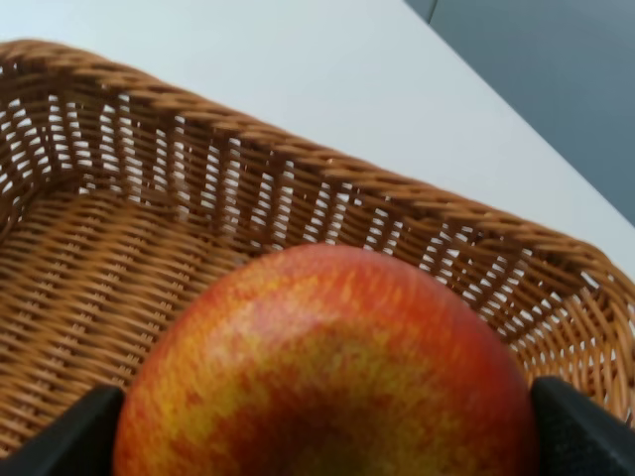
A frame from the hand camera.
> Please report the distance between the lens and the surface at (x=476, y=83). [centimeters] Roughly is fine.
41
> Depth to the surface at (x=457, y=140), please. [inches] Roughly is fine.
15
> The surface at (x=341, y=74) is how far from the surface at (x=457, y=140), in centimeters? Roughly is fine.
9
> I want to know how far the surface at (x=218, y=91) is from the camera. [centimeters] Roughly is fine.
37
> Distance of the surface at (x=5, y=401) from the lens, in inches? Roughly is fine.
9
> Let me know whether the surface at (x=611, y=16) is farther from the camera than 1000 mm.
no
